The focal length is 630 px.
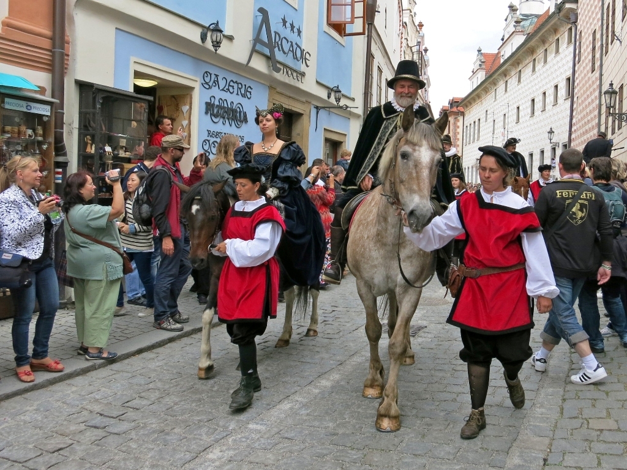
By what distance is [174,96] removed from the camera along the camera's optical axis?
11.8 metres

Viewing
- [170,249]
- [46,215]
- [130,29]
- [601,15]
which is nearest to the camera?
[46,215]

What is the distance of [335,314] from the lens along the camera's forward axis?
8617 millimetres

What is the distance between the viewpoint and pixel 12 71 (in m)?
7.63

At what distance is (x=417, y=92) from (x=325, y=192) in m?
5.00

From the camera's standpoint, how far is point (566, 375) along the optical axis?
5.77m

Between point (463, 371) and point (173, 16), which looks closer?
point (463, 371)

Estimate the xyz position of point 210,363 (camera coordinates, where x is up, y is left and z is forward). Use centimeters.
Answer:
(-116, 92, 564)

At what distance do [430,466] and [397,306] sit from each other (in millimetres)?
2166

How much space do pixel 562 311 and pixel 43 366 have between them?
4614 mm

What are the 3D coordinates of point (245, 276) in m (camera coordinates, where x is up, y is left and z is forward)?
(-0.32, 0.53, 4.86)

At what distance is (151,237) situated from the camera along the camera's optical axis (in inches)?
311

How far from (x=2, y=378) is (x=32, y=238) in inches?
48.5

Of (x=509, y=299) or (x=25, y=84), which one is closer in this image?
(x=509, y=299)

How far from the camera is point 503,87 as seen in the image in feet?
163

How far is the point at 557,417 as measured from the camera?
464 centimetres

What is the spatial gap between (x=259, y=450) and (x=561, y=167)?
373 cm

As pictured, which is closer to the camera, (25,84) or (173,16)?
(25,84)

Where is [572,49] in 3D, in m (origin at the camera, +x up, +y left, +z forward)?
(9.57, -13.32, 32.22)

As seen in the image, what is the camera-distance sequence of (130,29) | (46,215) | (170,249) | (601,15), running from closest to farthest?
(46,215) → (170,249) → (130,29) → (601,15)

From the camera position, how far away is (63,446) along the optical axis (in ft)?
13.5

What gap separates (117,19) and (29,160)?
5.20 metres

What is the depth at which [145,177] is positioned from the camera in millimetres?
7344
